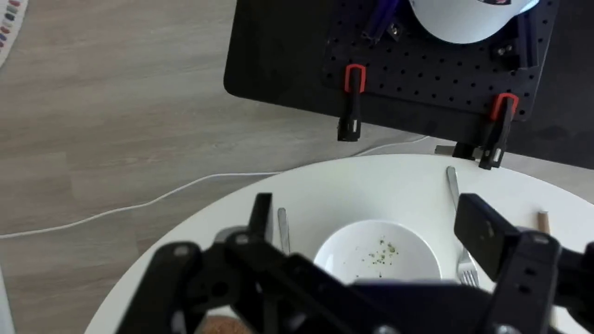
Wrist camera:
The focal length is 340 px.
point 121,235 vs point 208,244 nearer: point 208,244
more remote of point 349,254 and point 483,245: point 349,254
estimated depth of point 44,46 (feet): 4
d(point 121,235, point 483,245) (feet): 4
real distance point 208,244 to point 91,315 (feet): 4
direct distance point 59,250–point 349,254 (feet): 4
